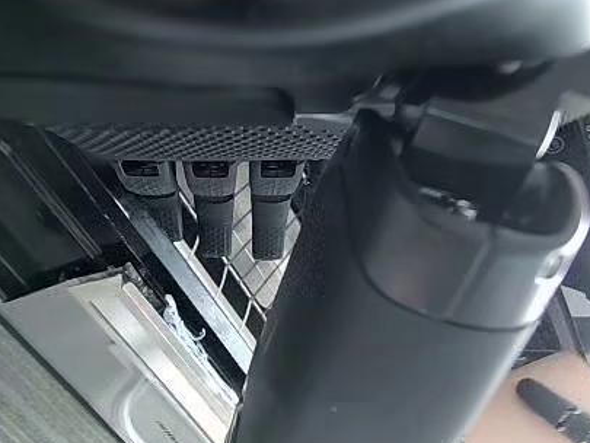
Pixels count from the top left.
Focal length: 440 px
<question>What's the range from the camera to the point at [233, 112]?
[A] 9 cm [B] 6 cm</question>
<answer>[B]</answer>
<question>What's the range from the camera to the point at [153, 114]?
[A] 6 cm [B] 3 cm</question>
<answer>[A]</answer>
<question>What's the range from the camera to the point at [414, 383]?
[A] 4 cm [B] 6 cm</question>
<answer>[B]</answer>
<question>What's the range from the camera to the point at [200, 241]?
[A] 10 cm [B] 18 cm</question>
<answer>[B]</answer>
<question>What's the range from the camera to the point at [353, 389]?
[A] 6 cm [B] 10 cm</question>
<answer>[A]</answer>
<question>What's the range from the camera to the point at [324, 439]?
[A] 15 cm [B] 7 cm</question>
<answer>[B]</answer>
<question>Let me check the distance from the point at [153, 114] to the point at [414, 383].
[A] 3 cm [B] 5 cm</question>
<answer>[B]</answer>
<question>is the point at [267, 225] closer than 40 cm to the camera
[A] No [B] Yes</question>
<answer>[B]</answer>
